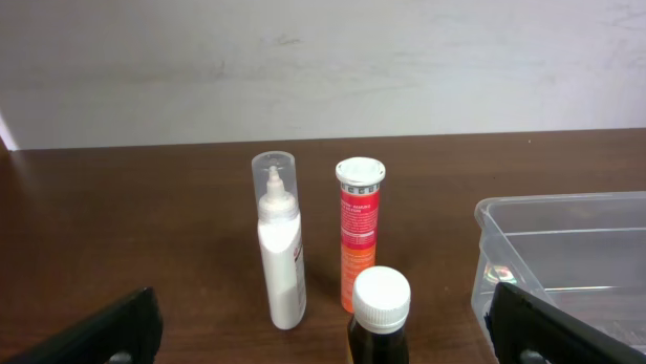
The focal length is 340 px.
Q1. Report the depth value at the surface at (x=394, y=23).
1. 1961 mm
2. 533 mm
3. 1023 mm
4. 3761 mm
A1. 2

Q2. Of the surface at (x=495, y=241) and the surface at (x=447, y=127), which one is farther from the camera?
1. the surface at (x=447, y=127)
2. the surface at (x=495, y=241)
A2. 1

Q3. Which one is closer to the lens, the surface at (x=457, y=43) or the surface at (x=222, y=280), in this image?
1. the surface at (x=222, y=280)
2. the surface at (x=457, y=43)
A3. 1

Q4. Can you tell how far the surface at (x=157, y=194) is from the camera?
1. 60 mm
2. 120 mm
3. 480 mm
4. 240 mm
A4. 3

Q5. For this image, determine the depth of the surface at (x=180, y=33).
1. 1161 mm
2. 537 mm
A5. 2

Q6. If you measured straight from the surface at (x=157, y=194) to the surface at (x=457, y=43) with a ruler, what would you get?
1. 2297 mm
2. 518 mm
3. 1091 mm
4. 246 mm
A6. 2

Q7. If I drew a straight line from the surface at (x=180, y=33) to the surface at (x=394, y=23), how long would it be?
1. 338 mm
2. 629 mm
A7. 1

